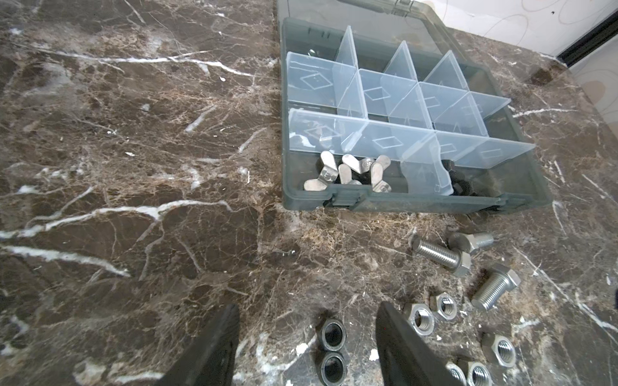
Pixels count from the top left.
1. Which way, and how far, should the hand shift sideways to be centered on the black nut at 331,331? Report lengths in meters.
0.020 m to the right
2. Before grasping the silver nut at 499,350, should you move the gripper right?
yes
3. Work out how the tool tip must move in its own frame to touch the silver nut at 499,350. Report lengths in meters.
0.184 m to the right; 0.131 m down; 0.058 m forward
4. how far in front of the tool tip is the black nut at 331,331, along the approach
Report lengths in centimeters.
approx. 4.6 cm
